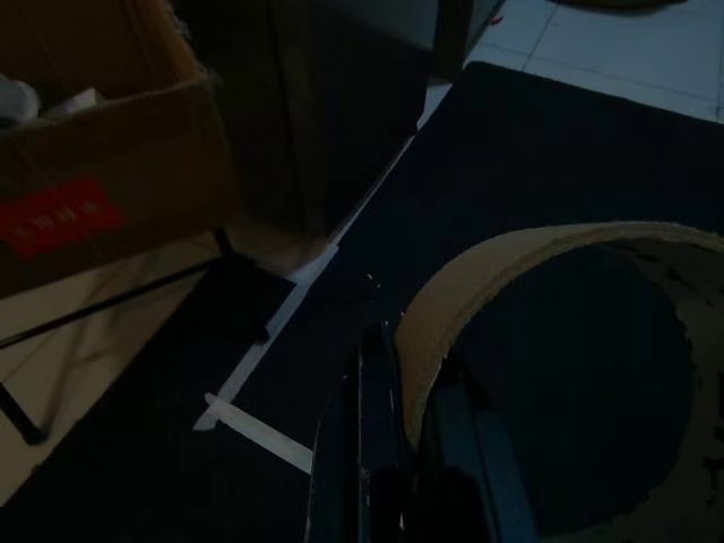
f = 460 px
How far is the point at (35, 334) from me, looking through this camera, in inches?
27.3 in
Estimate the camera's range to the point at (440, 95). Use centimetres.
129.5 cm
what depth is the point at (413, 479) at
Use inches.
2.7 in
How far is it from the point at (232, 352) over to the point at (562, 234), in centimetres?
83.2 cm
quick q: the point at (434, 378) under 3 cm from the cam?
No
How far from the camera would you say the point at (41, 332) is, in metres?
0.697 m
